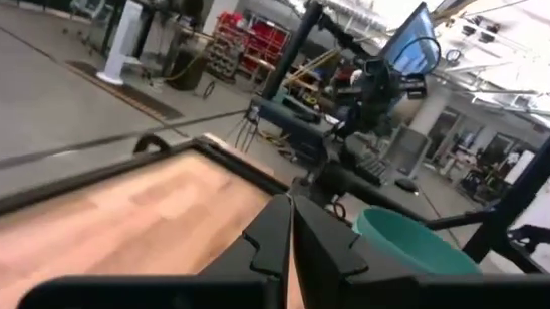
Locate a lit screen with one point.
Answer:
(407, 46)

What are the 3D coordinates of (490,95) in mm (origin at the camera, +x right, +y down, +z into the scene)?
(2968, -812, 4578)

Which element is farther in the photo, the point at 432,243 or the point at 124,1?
the point at 124,1

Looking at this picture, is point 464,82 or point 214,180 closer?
point 214,180

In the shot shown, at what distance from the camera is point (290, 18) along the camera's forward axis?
501.3cm

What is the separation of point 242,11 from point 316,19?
170.62 inches

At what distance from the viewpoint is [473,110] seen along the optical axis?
15.292 feet

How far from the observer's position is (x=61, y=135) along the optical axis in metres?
2.251

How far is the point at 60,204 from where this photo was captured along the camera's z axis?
0.481 metres

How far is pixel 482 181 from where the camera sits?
4489 millimetres

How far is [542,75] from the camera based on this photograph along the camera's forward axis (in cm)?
428.7

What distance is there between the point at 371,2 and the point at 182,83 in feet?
9.959

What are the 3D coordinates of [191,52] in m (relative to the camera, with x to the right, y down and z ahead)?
(-1.172, -1.419, 4.461)

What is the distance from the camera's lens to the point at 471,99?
4.626m

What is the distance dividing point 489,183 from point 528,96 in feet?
4.093

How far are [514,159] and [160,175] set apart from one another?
5002 millimetres

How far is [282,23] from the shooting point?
5024mm

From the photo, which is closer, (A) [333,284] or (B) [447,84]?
(A) [333,284]
